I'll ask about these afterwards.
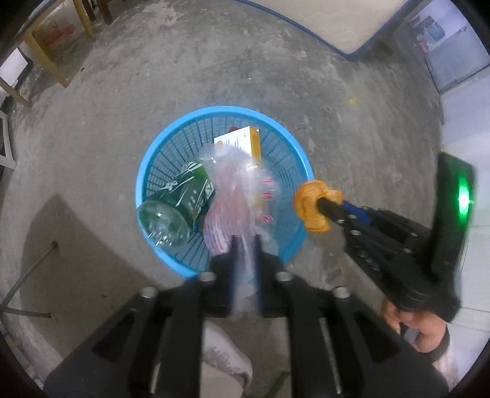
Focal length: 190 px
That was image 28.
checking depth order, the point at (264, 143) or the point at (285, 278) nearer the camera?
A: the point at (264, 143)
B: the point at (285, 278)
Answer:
B
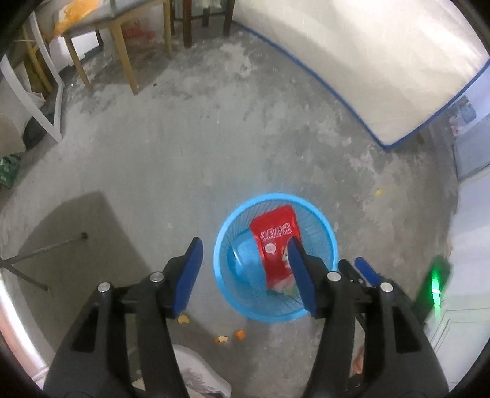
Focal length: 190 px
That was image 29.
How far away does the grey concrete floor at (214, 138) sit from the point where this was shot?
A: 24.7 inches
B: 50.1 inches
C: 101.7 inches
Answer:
A
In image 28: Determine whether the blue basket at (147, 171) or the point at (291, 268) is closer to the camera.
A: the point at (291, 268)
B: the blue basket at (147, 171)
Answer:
B
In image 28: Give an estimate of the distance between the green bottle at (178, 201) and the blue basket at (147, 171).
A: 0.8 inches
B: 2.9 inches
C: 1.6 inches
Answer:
B
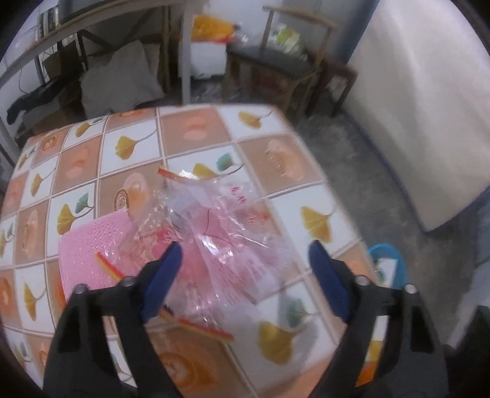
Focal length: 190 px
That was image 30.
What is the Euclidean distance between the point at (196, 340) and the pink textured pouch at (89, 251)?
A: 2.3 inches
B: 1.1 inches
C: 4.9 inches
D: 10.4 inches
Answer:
C
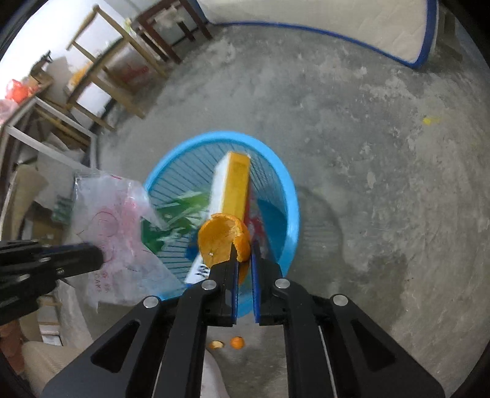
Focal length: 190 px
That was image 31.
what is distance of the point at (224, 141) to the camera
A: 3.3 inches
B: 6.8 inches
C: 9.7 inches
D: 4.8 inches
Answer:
C
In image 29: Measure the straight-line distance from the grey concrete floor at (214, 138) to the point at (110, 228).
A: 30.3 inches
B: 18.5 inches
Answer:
B
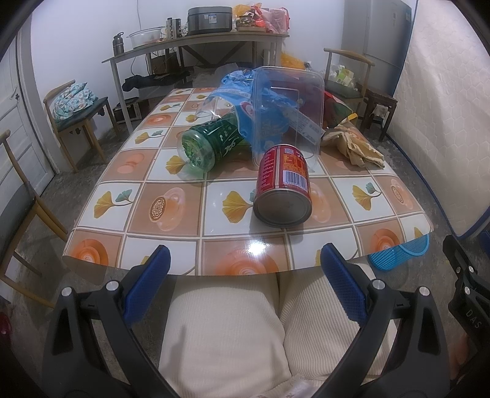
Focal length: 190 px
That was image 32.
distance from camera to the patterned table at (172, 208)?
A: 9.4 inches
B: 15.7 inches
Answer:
A
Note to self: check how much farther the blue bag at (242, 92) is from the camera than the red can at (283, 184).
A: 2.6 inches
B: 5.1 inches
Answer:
A
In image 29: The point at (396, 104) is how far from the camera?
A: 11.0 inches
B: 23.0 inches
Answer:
B
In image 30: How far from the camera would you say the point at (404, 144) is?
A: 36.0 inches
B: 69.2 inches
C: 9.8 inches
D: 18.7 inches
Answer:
A
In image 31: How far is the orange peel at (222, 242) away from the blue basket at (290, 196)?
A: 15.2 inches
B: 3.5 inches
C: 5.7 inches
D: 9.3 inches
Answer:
B
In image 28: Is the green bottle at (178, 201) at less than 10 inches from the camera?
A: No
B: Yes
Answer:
B
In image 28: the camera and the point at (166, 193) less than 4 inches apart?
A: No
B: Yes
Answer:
A
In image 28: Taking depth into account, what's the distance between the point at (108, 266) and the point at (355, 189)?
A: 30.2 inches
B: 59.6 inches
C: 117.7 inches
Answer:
A
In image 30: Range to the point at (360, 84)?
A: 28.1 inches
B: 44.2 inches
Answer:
B
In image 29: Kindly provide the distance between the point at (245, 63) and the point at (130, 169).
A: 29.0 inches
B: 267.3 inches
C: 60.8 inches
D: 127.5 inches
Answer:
A
